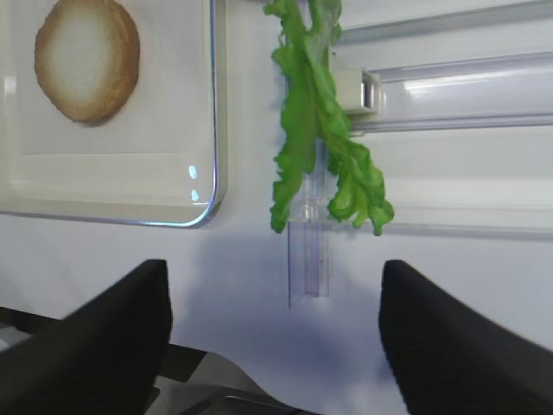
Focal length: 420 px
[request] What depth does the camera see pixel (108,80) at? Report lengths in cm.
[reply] 30.3 cm
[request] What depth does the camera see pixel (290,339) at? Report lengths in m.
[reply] 0.278 m
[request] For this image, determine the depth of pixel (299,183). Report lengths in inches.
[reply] 6.9 in
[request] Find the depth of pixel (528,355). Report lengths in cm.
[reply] 7.0 cm
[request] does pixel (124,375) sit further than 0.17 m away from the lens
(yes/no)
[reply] No
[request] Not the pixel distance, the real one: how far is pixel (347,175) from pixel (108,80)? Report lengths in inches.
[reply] 7.6 in
